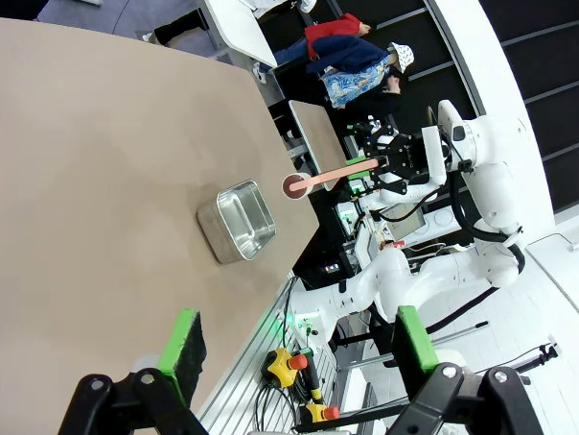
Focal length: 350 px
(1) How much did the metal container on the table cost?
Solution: I can't tell the metal container's price from the photo.
(2) If I drew a straight line from the desk at pixel (x=85, y=156) to the spot at pixel (x=439, y=229), how long would it be?
Solution: 4580 mm
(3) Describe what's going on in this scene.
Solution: A metal container sits on a light brown tabletop, and a white robot arm beside the table holds a copper-coloured utensil in its black gripper. The view is turned sideways, with another gripper's black and green fingers at the bottom edge. People are standing in the background near other tables.
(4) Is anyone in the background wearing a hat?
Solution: Yes, a white patterned one.
